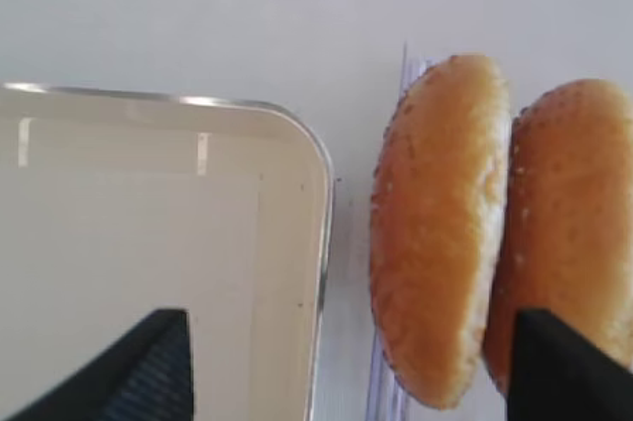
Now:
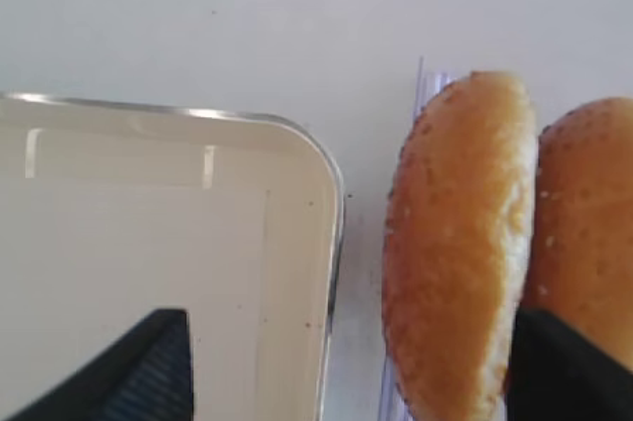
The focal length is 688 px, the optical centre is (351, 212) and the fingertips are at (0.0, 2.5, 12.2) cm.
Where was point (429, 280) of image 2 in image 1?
[411, 249]
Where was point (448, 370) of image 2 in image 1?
[430, 334]
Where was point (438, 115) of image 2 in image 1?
[419, 95]
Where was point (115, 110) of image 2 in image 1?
[110, 98]
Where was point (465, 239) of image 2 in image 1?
[444, 208]
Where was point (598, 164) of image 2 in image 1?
[569, 140]
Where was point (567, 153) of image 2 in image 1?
[542, 131]
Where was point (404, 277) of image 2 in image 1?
[389, 248]
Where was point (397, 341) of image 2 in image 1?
[383, 309]
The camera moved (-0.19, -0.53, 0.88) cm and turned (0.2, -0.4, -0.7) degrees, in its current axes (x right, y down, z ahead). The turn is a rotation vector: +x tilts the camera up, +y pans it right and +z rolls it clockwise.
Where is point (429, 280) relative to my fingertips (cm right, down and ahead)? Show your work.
Same point in image 1: (411, 249)
Lens distortion: small
With the camera's turn undone = (411, 249) rotated by (-0.2, 0.4, 0.7) degrees = (415, 252)
Parallax in y = 252 - 280 = -28 px
Pixels from centre = 252 - 212 = 40 px
Depth = (focal length · move down - pixels from centre · move ahead) / parallax = (688 · (-0.53) - 40 · 0.88) / (-28) = (-364.64 - 35.2) / (-28) = -399.84 / (-28) = 14.3 cm
Right of the camera = (x - centre x) · depth / focal length = (429 - 351) · 14.3 / 688 = 1.6 cm
Down from the camera = (y - centre y) · depth / focal length = (280 - 212) · 14.3 / 688 = 1.4 cm
From the fingertips = (right, down, depth) - fingertips = (1.6, 1.4, 14.3) - (0.0, 2.5, 12.2) = (1.6, -1.1, 2.1) cm
Would the fingertips close on that exact spot? no
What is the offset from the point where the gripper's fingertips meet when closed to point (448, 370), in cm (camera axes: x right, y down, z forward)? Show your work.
Same point in image 1: (430, 334)
Lens distortion: small
With the camera's turn undone = (430, 334) rotated by (-0.2, 0.4, 0.7) degrees = (433, 338)
Parallax in y = 338 - 370 = -32 px
Pixels from centre = 338 - 212 = 126 px
Depth = (focal length · move down - pixels from centre · move ahead) / parallax = (688 · (-0.53) - 126 · 0.88) / (-32) = (-364.64 - 110.88) / (-32) = -475.52 / (-32) = 14.9 cm
Right of the camera = (x - centre x) · depth / focal length = (448 - 351) · 14.9 / 688 = 2.1 cm
Down from the camera = (y - centre y) · depth / focal length = (370 - 212) · 14.9 / 688 = 3.4 cm
From the fingertips = (right, down, depth) - fingertips = (2.1, 3.4, 14.9) - (0.0, 2.5, 12.2) = (2.1, 0.9, 2.7) cm
Would the fingertips close on that exact spot? no
